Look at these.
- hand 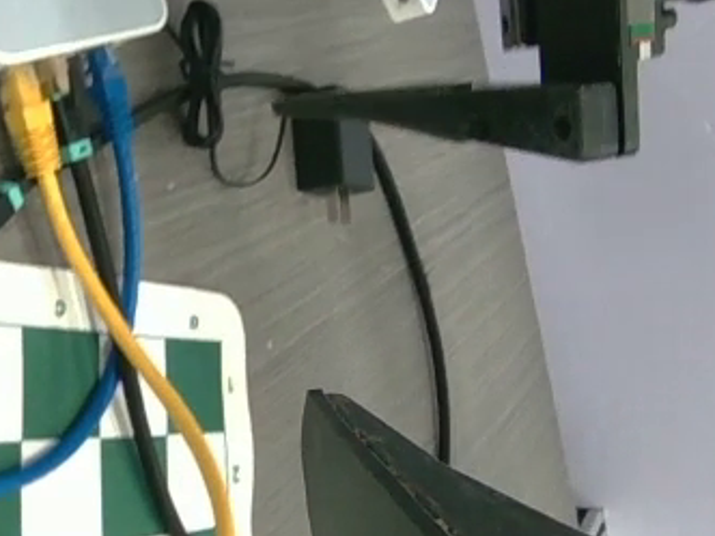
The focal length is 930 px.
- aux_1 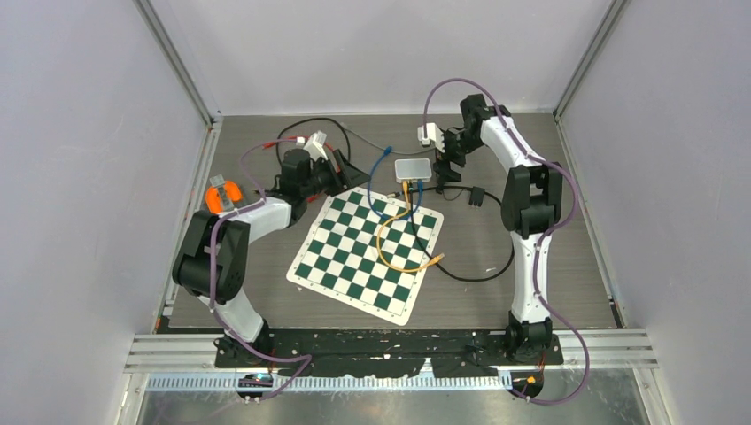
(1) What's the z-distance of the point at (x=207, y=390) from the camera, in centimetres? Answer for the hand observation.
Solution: 37
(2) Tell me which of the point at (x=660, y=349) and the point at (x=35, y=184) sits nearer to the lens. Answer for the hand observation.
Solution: point at (x=35, y=184)
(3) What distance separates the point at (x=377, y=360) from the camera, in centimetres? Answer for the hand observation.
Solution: 51
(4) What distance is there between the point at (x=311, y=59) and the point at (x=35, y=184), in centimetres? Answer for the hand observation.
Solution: 23
